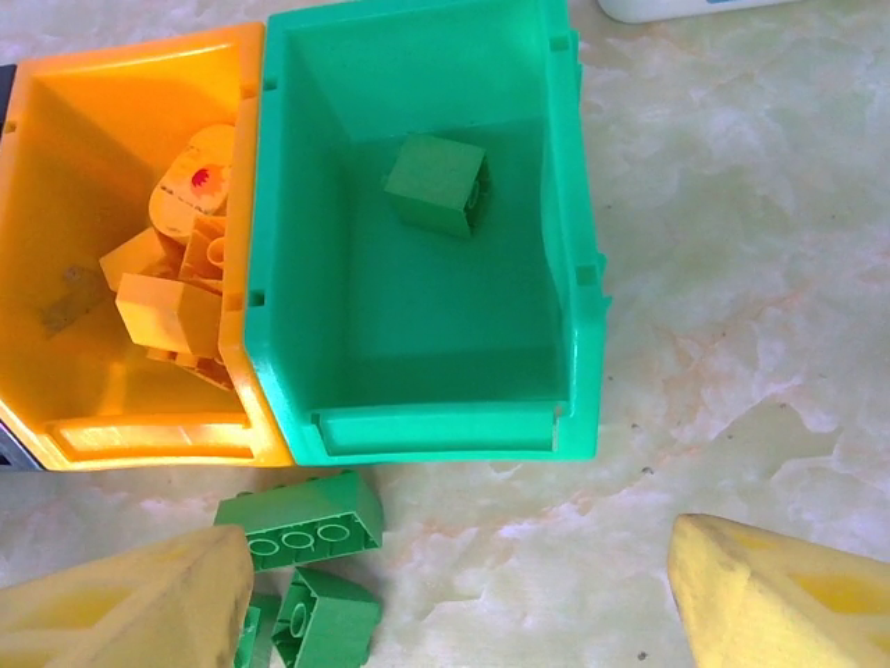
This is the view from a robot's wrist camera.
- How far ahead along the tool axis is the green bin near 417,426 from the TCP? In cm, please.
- Approx. 10.5 centimeters
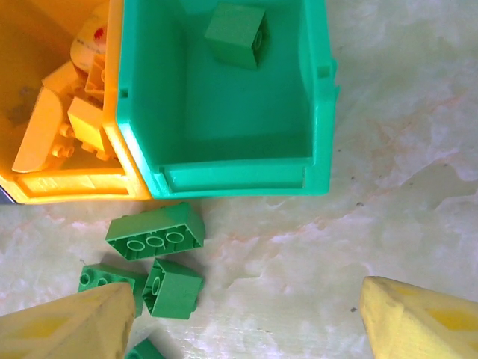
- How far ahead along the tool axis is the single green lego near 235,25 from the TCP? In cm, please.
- Approx. 17.1 centimeters
